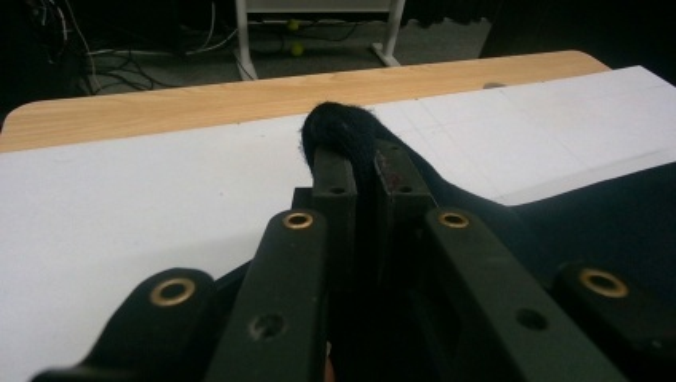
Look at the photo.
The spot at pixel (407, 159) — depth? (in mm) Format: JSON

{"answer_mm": 106}

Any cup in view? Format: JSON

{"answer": false}

